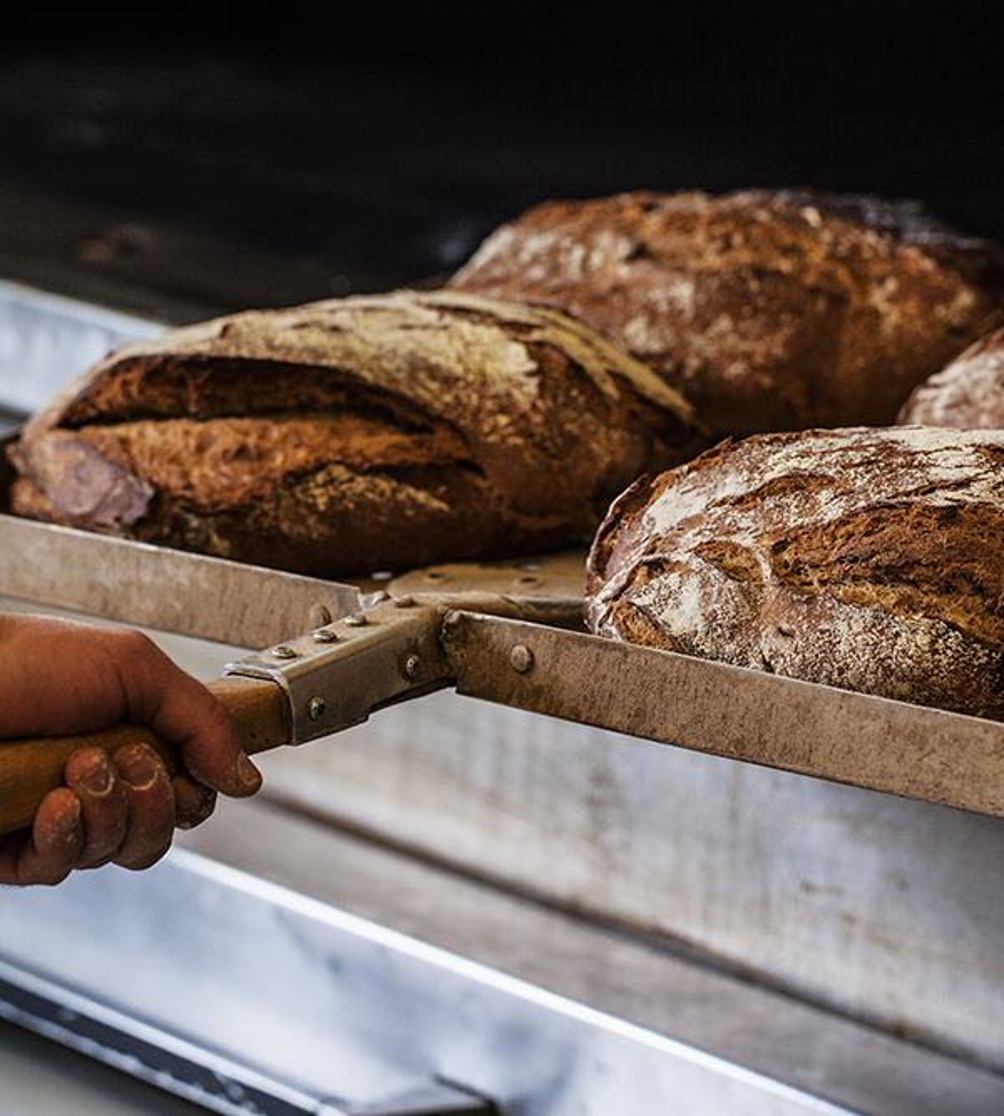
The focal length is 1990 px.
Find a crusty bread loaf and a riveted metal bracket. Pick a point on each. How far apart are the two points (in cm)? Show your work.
Crusty bread loaf: pixel (353, 437), depth ≈ 87.1 cm
Riveted metal bracket: pixel (353, 665), depth ≈ 69.0 cm
Difference in the image plane ≈ 9.1 cm
Depth difference = 87.1 - 69.0 = 18.1 cm
Straight-line distance = sqrt(difference in the image plane^2 + depth difference^2) = sqrt(9.1^2 + 18.1^2) = 20.3 cm
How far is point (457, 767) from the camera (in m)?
1.04
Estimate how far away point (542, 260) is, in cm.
106.8
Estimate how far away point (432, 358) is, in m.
0.90
